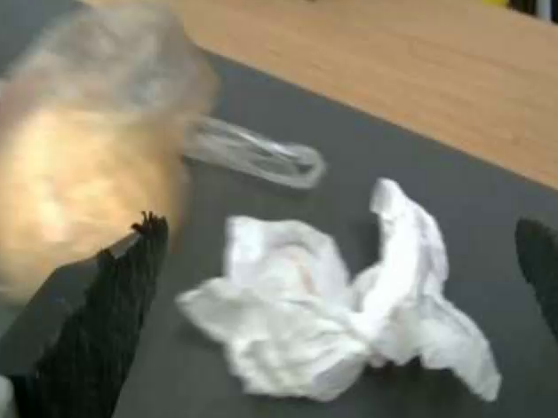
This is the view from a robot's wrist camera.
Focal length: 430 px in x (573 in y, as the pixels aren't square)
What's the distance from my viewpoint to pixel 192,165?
0.252 m
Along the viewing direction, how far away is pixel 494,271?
0.209 m
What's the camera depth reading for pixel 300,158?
0.255 m
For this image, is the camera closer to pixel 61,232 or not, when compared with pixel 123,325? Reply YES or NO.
NO
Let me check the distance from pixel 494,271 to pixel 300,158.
0.115 m
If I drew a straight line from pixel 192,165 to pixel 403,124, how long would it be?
0.139 m
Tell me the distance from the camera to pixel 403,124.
0.286 m
